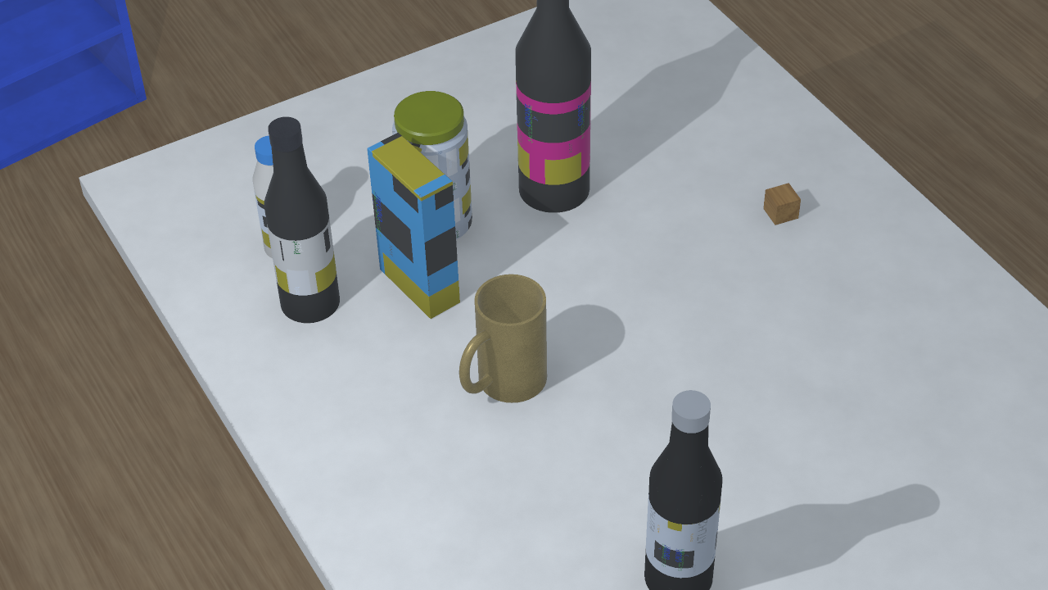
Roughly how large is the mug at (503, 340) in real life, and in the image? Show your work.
Real span ≈ 12.3 cm
Edge pixels: (503, 274), (503, 401)
Span in the image = 401 - 274 = 127 px
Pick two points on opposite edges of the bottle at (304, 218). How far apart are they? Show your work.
Real span ≈ 5.9 cm
Edge pixels: (267, 224), (328, 215)
Span in the image = sqrt((328 - 267)^2 + (224 - 215)^2) = 62 px
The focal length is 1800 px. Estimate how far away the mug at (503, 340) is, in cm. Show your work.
Depth = focal length * real span / span in the image = 1800 * 12.3 / 127 = 174.3 cm
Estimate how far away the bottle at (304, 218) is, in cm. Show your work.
Depth = focal length * real span / span in the image = 1800 * 5.9 / 62 = 171.3 cm
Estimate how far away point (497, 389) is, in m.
1.712
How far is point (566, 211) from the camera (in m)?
1.904
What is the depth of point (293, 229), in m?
1.705
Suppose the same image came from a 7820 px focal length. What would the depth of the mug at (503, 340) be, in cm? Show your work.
Depth = focal length * real span / span in the image = 7820 * 12.3 / 127 = 757.4 cm
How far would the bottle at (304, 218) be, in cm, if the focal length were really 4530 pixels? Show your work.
Depth = focal length * real span / span in the image = 4530 * 5.9 / 62 = 431.1 cm
